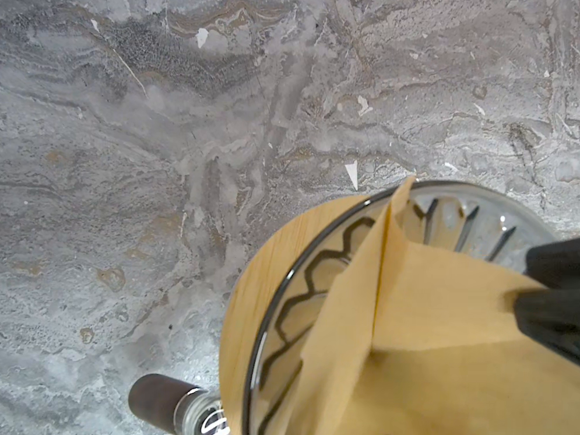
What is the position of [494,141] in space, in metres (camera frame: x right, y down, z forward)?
(0.172, -0.059, 0.311)

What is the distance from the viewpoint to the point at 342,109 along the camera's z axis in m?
0.291

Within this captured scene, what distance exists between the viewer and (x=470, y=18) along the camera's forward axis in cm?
31.8

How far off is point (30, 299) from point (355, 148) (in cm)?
22.2

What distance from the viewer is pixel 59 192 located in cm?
25.5

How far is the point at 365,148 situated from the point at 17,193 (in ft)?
0.717

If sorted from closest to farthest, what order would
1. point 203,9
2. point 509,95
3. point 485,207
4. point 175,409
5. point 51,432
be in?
point 485,207 → point 175,409 → point 51,432 → point 203,9 → point 509,95

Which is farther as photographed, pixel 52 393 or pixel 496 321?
pixel 52 393

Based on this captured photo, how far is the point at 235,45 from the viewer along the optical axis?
282 millimetres

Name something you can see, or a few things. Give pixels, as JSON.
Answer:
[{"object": "dripper", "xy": [457, 227]}, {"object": "wooden ring", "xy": [257, 290]}, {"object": "coffee filter", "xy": [463, 424]}]

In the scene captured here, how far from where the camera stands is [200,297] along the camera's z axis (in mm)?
261

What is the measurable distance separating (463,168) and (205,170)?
198 mm

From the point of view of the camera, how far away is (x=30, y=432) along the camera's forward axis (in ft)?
0.786

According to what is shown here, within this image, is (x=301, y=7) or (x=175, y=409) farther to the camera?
(x=301, y=7)

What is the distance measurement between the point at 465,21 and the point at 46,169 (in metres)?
0.321

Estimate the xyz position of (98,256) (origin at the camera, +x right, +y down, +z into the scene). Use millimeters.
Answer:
(-113, 23, 255)

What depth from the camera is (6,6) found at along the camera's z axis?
26.2cm

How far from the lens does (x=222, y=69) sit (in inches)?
10.99
